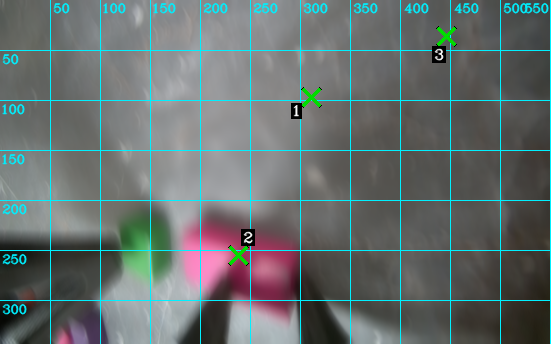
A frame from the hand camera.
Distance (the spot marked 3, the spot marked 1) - 4 centimetres
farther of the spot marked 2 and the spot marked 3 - the spot marked 2
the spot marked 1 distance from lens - 8 centimetres
